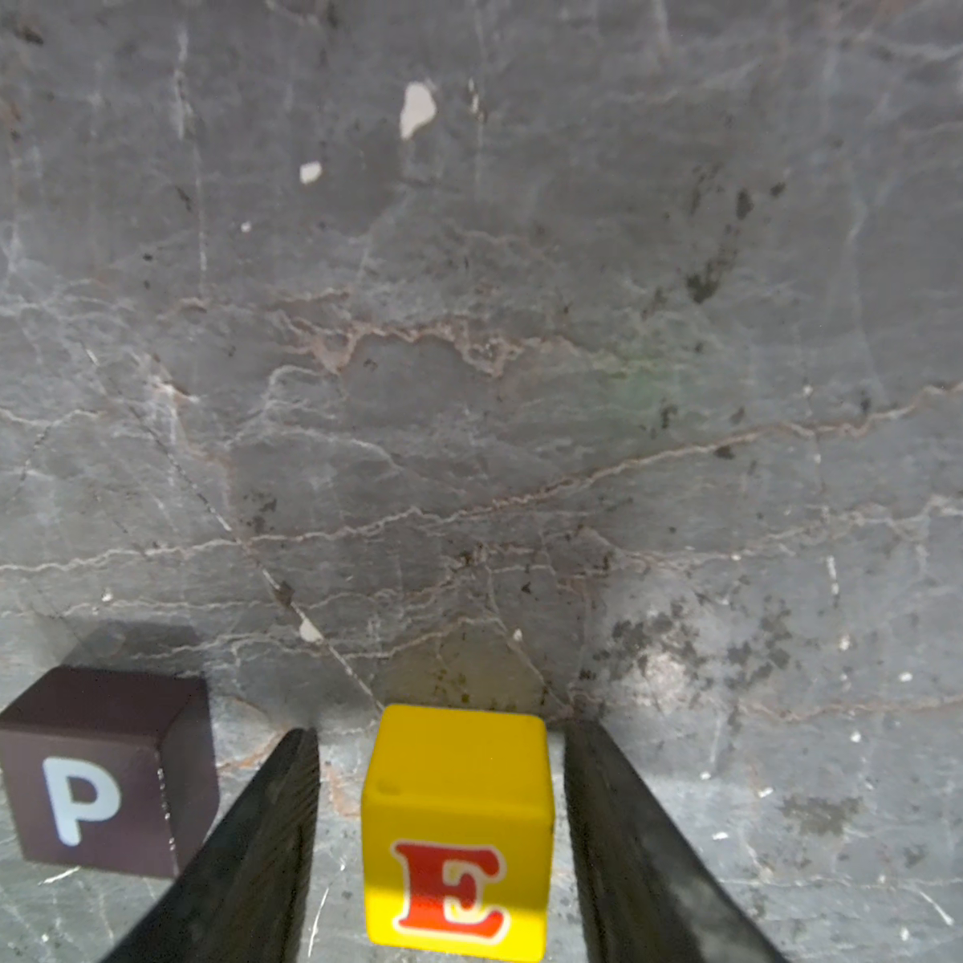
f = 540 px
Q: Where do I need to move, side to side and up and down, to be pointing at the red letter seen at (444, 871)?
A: right: 0.0 centimetres; down: 0.1 centimetres
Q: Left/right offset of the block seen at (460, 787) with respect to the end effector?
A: right: 0.3 centimetres
